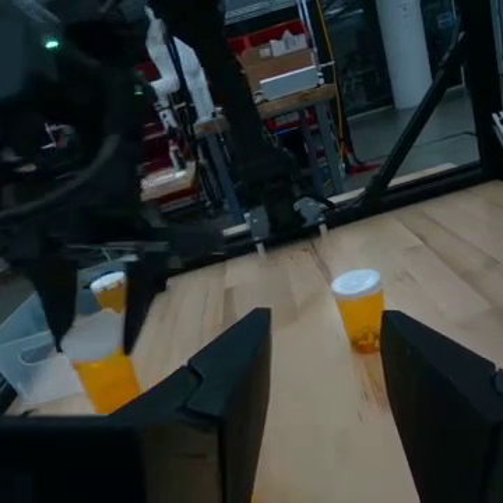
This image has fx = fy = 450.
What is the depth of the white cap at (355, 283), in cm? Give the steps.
True span ≈ 4.3 cm
Edge pixels: (333, 289), (381, 278)
Span in pixels = √((381 − 333)² + (289 − 278)²) = 49 px
Depth = focal length × true span ÷ span in pixels = 450 × 4.3 ÷ 49 = 39.5 cm
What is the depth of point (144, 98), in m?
0.336
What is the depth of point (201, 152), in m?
2.697
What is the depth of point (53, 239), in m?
0.322
